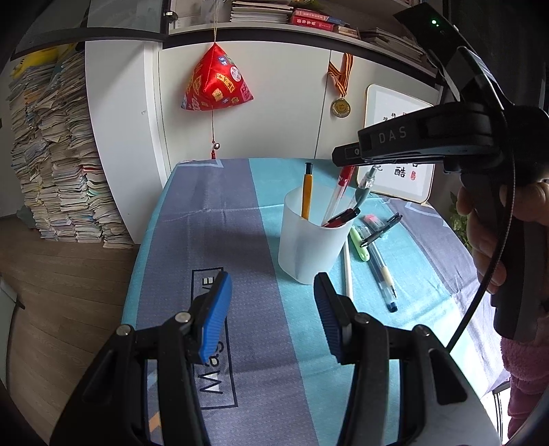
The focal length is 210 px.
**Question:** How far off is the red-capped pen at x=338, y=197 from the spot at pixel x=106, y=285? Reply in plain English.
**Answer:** They're about 1.019 metres apart.

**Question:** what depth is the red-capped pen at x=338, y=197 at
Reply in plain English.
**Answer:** Looks like 0.204 metres.

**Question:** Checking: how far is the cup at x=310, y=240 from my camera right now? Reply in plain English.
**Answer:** Depth: 0.193 metres.

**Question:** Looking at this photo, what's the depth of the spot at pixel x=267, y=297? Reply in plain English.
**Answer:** About 0.224 metres from the camera.

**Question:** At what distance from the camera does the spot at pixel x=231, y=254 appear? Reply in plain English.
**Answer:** 0.265 metres.

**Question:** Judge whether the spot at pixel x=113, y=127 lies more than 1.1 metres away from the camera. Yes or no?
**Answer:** No.

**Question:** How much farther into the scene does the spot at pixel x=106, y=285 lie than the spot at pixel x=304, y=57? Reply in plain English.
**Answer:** Roughly 0.221 metres farther from the camera.

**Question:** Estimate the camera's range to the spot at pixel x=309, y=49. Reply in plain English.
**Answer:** Estimated at 0.462 metres.

